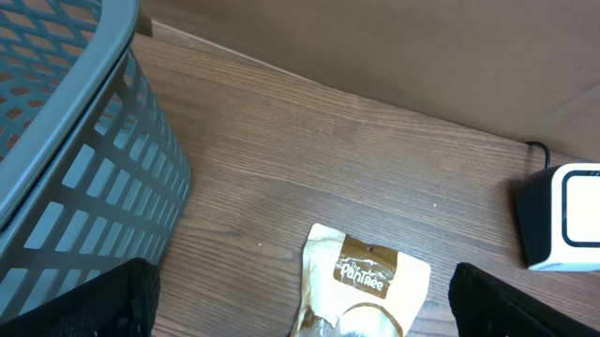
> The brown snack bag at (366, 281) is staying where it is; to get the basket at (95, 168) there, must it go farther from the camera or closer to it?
Farther.
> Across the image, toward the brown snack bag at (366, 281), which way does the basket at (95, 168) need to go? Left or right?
Right.
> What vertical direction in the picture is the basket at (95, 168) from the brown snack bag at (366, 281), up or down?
Up.
